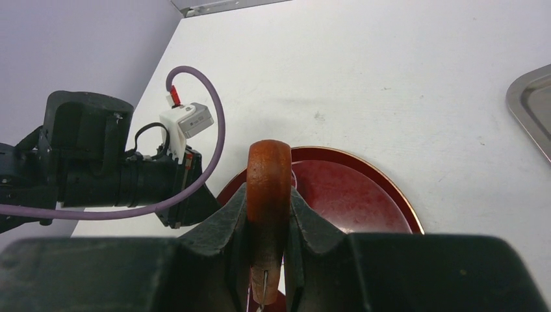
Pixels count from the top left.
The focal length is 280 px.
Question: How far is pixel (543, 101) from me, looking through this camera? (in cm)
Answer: Around 30.3 cm.

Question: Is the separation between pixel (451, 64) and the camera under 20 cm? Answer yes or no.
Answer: no

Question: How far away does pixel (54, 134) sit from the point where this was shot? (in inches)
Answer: I'd say 9.7 in.

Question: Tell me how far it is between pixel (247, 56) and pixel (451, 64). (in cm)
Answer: About 35.9 cm, straight-line.

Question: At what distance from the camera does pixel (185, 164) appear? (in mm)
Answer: 336 mm or so.

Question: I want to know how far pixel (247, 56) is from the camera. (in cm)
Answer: Approximately 56.8 cm.

